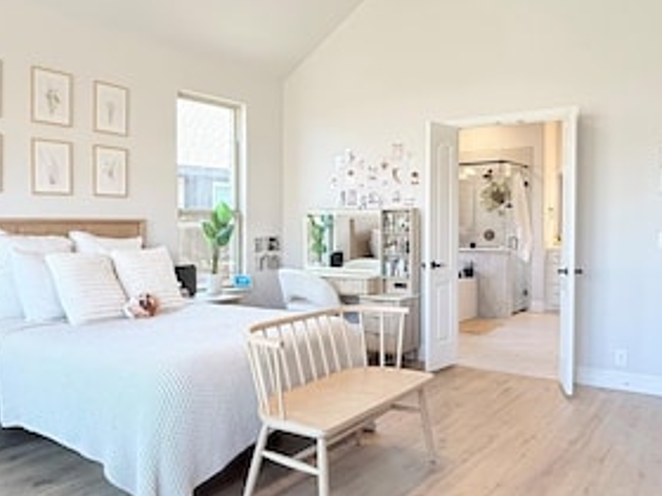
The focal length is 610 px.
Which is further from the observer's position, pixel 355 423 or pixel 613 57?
pixel 613 57

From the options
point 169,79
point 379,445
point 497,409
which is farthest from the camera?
point 169,79

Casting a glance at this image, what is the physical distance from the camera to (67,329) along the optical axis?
3.11 meters

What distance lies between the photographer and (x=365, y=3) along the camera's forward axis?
5776mm

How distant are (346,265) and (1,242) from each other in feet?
10.0

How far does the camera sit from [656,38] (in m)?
4.54

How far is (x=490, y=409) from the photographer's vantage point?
164 inches

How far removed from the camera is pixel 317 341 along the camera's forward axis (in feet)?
10.4

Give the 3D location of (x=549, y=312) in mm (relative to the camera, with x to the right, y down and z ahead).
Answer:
(2881, 857, 8441)

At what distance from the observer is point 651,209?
15.1 feet

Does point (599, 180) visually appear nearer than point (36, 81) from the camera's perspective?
No

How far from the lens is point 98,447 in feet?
8.27

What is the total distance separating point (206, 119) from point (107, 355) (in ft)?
11.0

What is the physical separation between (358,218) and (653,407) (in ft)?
9.22

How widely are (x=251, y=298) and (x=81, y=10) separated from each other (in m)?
2.62

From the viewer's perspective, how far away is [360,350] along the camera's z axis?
3.46m

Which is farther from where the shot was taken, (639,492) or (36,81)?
(36,81)

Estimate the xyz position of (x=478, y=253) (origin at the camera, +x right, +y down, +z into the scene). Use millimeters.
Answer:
(1901, 67, 8198)

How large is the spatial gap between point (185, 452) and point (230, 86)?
3.97 metres

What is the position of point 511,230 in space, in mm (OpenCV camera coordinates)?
(2432, -254, 8565)

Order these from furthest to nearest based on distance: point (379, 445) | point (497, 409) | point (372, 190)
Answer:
point (372, 190) → point (497, 409) → point (379, 445)

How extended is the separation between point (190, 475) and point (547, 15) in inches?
170

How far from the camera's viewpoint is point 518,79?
5.06 metres
